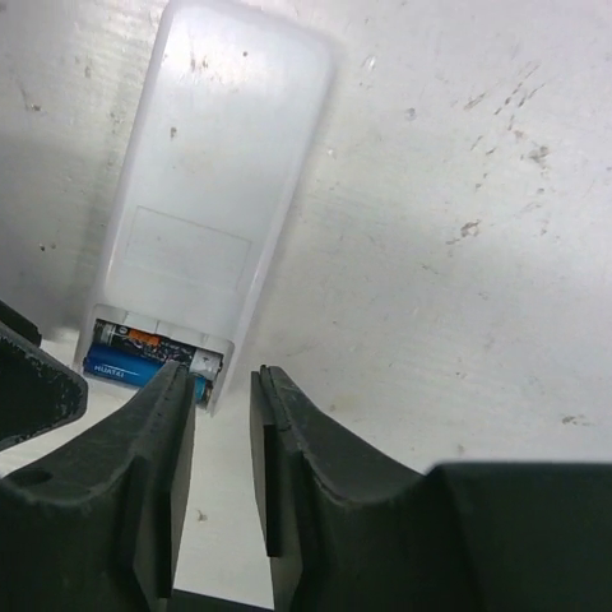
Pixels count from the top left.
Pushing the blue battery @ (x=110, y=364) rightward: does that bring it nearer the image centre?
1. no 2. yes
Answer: 2.
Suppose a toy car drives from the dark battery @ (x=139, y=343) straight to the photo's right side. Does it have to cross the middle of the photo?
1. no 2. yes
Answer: 2.
